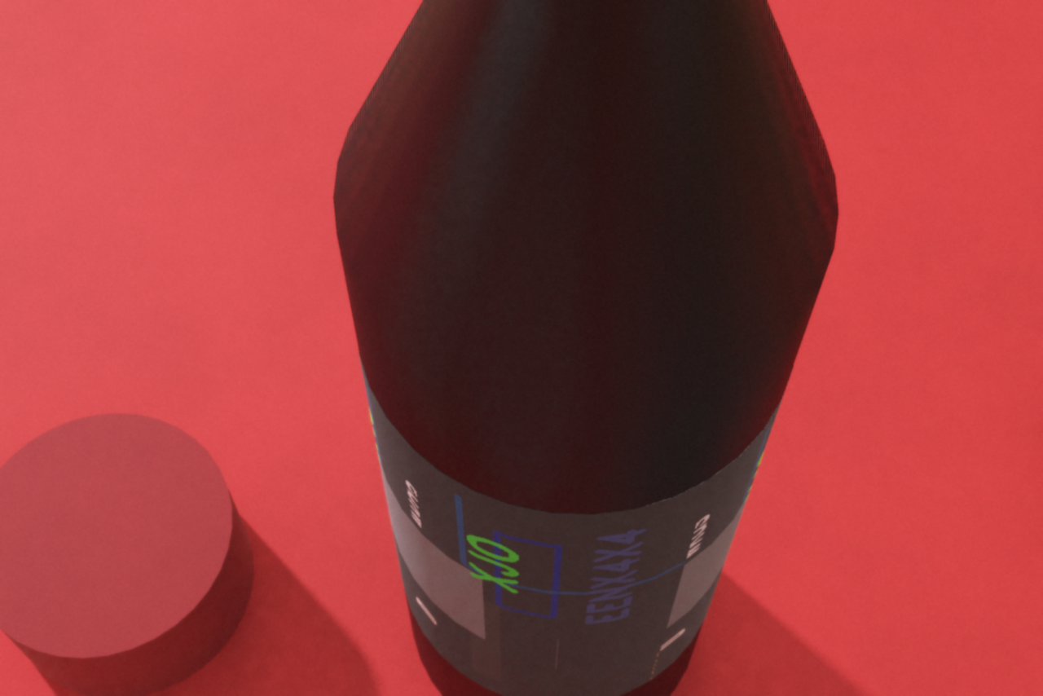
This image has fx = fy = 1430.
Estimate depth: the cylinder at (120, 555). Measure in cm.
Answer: about 34.8 cm
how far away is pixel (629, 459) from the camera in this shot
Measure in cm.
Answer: about 21.2 cm
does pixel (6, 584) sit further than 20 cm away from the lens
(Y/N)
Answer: Y
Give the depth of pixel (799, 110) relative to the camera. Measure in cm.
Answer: about 19.5 cm
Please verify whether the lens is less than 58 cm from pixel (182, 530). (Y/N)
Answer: Y
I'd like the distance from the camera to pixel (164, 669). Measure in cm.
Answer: about 35.5 cm
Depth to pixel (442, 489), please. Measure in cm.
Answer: about 23.8 cm
